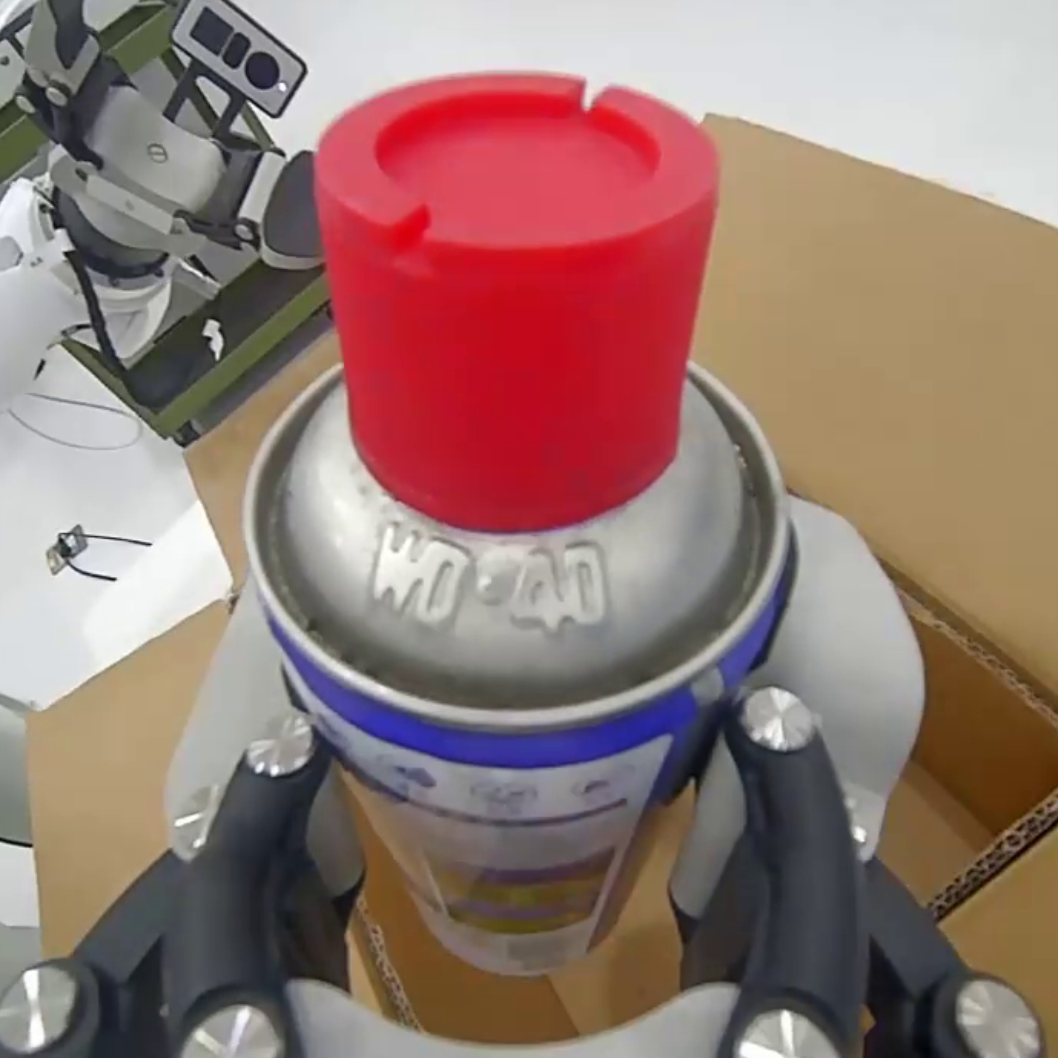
**Question:** Before I do anything, I need to know how wide the cap is. (in centimeters)
**Answer:** 3.2 centimetres

**Question:** Please determine how far apart the cap seen at x=513, y=237 and the spray can seen at x=521, y=536 are. (in centimeters)
**Answer:** 3.0 centimetres

